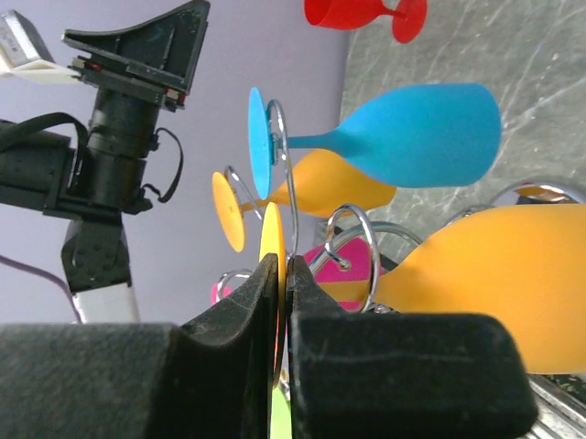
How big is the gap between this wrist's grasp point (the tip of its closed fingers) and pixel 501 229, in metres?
0.091

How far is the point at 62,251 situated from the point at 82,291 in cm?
4.3

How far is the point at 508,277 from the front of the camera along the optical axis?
0.145 metres

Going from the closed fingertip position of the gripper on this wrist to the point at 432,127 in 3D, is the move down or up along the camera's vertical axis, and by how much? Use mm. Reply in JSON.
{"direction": "up", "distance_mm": 78}

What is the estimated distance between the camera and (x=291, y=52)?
0.698 metres

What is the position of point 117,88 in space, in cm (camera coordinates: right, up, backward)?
(-15.7, 11.1, -30.7)

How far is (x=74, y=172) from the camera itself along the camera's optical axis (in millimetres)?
325

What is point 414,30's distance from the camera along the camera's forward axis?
1.805 ft

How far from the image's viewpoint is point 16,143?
0.296 meters

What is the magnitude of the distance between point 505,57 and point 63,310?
2.687 ft

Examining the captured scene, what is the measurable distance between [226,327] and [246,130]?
0.666 meters

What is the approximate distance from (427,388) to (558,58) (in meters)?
0.473

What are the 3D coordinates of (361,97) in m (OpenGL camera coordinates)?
(0.116, 0.227, -0.680)

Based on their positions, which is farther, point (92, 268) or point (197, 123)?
point (197, 123)

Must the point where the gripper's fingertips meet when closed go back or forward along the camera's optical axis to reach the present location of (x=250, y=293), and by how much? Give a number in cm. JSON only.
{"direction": "back", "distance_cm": 5.2}

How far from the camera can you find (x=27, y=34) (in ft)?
0.973

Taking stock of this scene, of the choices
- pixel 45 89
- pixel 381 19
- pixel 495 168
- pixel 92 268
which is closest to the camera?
pixel 92 268

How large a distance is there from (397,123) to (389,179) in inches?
1.54

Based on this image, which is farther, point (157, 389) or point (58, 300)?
point (58, 300)

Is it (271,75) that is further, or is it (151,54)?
(271,75)

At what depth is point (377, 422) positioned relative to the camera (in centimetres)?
2.9

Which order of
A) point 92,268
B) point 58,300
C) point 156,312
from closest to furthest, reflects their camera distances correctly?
point 92,268
point 58,300
point 156,312

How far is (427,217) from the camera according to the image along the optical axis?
1.821 feet

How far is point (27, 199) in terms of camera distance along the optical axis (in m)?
0.313

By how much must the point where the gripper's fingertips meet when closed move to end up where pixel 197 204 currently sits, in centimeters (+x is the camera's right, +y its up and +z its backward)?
(-19.9, 4.1, -55.8)

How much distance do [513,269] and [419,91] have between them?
161 millimetres

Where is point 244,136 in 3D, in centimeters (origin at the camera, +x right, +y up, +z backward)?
(-10.8, 15.8, -70.8)
